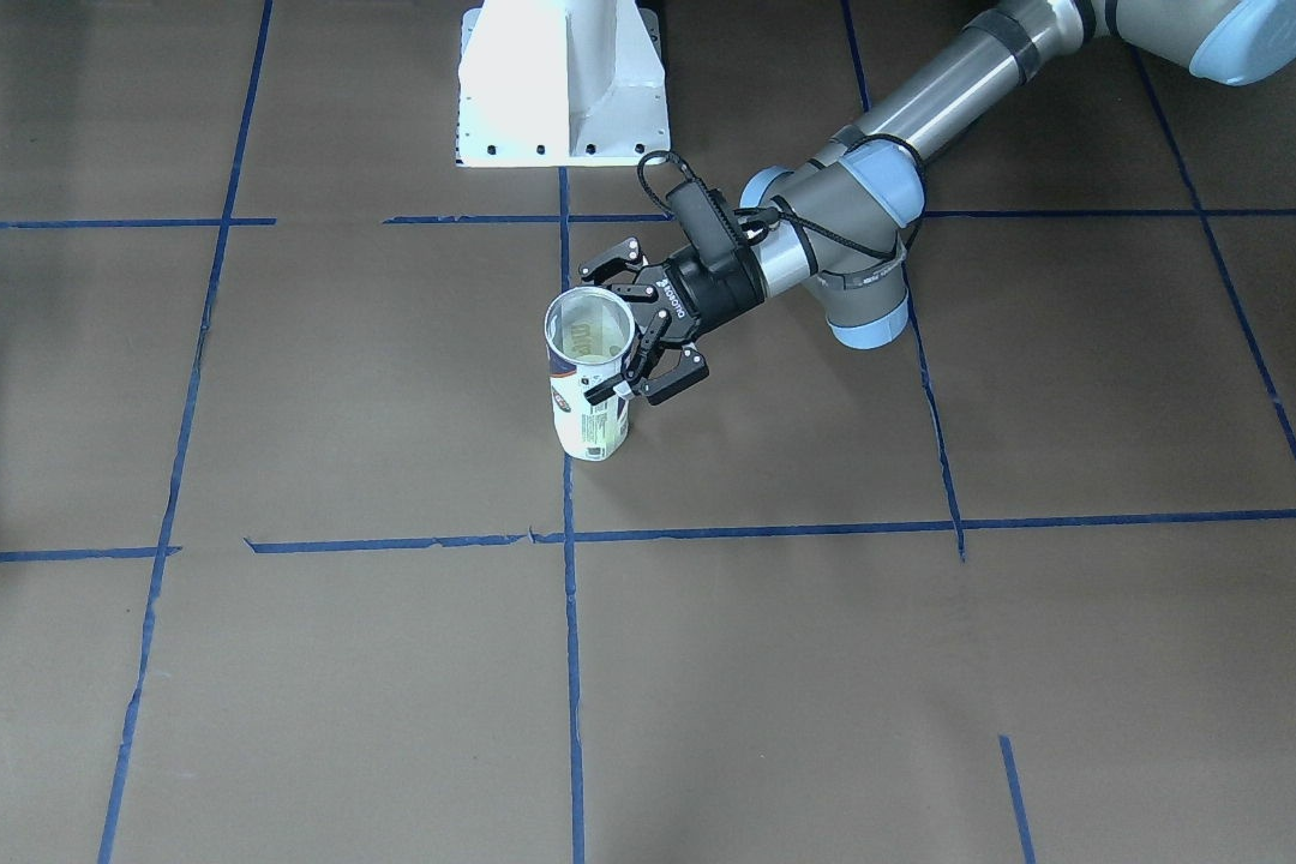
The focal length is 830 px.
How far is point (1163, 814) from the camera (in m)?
0.753
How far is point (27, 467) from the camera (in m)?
0.843
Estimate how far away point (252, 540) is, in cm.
81.7
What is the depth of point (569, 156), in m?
1.014
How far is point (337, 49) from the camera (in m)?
1.089
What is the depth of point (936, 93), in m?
0.803
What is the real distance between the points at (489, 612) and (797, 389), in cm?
40.8
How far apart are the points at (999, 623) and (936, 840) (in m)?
0.214
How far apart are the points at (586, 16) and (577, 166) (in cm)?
16.9
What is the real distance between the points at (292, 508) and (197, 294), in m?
0.287
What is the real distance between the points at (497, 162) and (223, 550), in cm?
54.6
